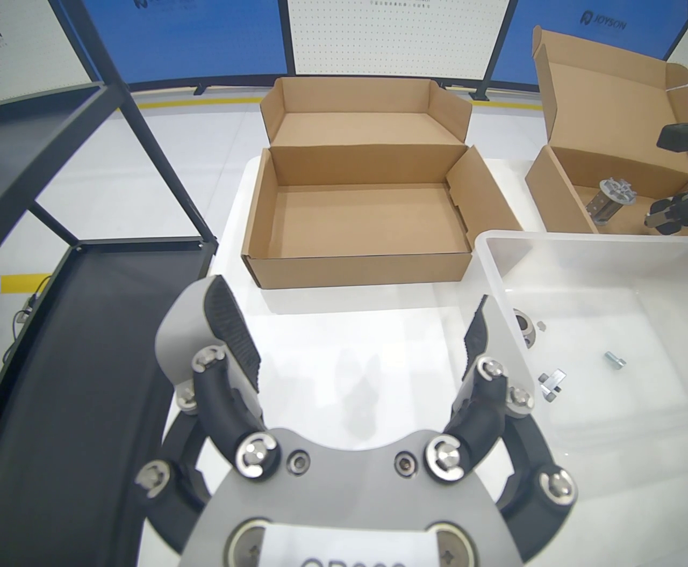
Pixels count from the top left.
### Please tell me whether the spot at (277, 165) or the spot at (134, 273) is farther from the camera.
The spot at (134, 273)

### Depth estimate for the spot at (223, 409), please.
~7.3 cm

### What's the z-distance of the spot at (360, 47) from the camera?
~147.2 cm

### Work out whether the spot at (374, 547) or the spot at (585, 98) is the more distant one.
The spot at (585, 98)

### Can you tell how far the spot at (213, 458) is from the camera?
~23.2 cm

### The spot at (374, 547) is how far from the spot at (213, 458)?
~24.9 cm

